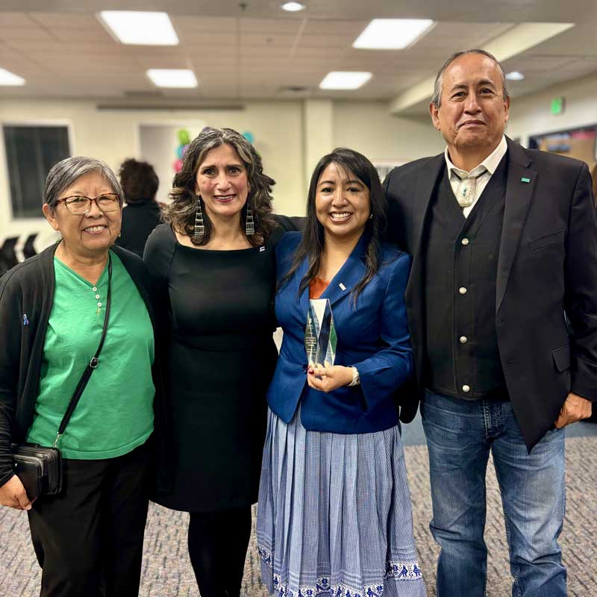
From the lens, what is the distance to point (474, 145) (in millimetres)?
1478

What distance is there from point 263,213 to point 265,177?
0.43ft

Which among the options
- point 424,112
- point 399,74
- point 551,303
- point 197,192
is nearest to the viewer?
point 551,303

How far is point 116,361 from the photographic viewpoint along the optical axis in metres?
1.47

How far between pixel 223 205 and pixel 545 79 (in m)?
7.51

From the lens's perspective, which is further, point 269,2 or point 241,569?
point 269,2

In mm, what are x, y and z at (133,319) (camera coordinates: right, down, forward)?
(-453, 56, 1529)

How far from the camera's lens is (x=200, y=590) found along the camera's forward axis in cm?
185

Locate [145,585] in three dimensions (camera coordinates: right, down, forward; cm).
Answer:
(-59, 110, 213)

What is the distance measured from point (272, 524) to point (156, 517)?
4.01ft

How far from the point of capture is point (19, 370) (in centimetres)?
141

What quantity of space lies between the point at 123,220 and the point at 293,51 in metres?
3.98

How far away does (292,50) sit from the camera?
21.2ft

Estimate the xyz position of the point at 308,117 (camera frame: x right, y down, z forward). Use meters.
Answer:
(0.18, -3.32, 10.20)

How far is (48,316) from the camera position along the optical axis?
1.40m

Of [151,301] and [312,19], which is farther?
[312,19]

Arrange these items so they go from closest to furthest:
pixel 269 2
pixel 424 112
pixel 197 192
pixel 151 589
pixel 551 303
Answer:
pixel 551 303 < pixel 197 192 < pixel 151 589 < pixel 269 2 < pixel 424 112

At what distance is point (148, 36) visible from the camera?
5844mm

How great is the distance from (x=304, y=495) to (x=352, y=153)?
97cm

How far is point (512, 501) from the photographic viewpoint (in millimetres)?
1574

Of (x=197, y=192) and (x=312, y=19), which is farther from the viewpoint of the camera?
(x=312, y=19)

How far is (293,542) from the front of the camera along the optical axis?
154 cm

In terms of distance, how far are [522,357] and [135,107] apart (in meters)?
9.87
